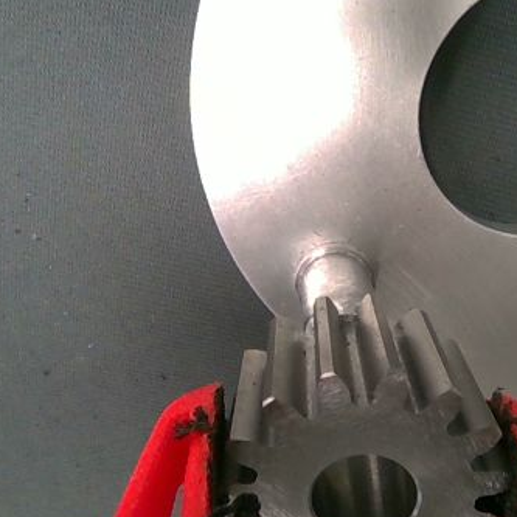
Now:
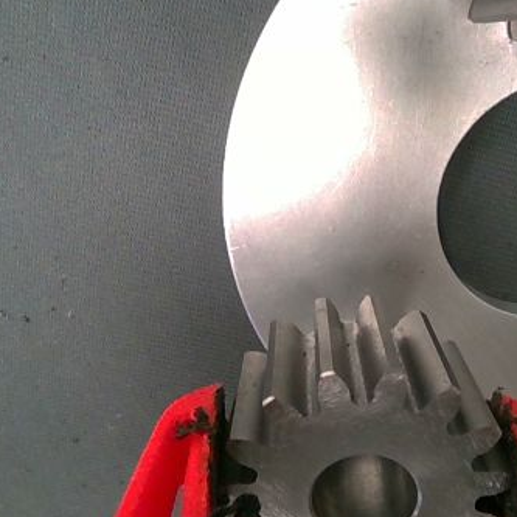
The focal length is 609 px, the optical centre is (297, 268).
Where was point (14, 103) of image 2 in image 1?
out of view
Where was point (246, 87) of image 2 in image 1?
out of view
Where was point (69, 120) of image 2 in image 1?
[26, 22]
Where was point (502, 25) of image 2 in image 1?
out of view
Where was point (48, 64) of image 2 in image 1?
out of view
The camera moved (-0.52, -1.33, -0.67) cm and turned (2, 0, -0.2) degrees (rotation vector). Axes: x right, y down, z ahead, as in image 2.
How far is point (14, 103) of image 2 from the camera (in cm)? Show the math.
Same point in image 1: out of view, so can't triangulate
Depth by eye ≈ 12.4 cm
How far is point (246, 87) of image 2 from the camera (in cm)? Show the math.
Same point in image 1: out of view, so can't triangulate
Depth by eye ≈ 11.8 cm
